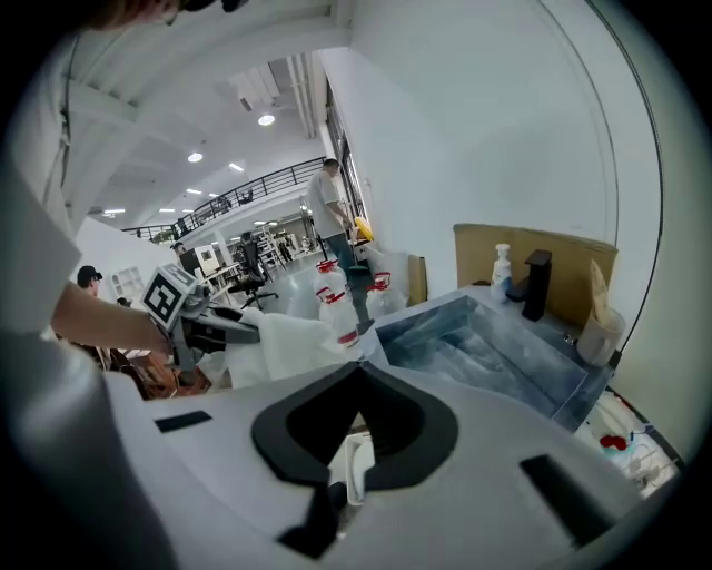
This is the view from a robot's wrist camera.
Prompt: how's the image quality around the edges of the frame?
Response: The corners go dark and the wide-angle lens bends straight lines.

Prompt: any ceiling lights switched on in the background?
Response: Yes, several ceiling lights are on.

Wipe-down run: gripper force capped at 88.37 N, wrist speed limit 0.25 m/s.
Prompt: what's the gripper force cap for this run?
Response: 88.37 N

Prompt: Measure the point at 292,344 to the point at 501,271, straight line. Reply in plain English.
Response: As the crow flies, the point at 292,344 to the point at 501,271 is 536 mm.

Prompt: Depth reading at the point at 292,344? Reply in plain English.
Response: From where the picture was taken, the point at 292,344 is about 234 mm away.

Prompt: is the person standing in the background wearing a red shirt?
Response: No, it's a light grey one

Prompt: Report the depth value at the surface at 376,220. Reply in plain English.
Response: From where the picture was taken, the surface at 376,220 is about 1971 mm away.

Prompt: Using depth, how far is the point at 490,357 from the surface at 434,272? Reply in plain English.
Response: The point at 490,357 and the surface at 434,272 sit about 693 mm from each other.

